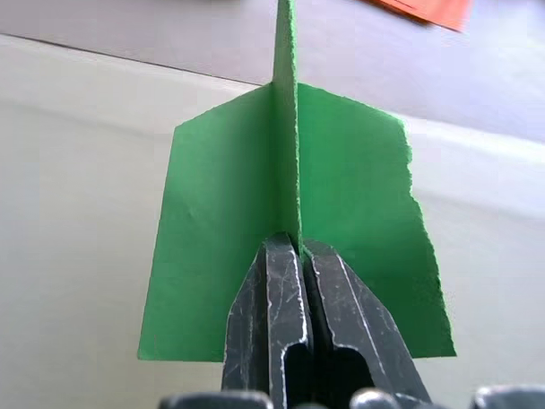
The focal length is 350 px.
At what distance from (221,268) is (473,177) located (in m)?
0.15

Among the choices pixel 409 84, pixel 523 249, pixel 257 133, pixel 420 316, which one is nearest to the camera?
pixel 420 316

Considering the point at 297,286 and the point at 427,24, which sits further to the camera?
the point at 427,24

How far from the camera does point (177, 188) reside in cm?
11.9

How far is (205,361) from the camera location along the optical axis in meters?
0.10

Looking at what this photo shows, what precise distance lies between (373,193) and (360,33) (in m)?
0.17

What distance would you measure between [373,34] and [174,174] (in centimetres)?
19.0

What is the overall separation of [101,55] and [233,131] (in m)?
0.12

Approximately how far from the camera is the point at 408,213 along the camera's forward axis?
113mm

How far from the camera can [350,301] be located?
0.07 meters

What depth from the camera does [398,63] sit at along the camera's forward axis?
0.23m

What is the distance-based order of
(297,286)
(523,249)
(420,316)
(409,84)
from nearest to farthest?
(297,286) < (420,316) < (523,249) < (409,84)

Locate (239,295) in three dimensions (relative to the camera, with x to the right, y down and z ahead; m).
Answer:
(-0.006, 0.018, 0.069)

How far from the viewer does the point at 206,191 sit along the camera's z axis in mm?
119

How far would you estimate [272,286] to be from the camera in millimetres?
69

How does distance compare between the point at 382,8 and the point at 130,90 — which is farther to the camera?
the point at 382,8

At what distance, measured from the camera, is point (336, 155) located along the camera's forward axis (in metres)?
0.12

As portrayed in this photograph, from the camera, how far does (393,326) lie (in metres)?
0.06

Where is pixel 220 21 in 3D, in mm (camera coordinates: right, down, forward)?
(-34, -120, 226)

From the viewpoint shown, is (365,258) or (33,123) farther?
(33,123)

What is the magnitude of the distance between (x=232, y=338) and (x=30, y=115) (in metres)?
0.17

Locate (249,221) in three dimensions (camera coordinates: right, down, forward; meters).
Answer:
(-0.008, 0.006, 0.115)

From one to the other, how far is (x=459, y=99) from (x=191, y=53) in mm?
167
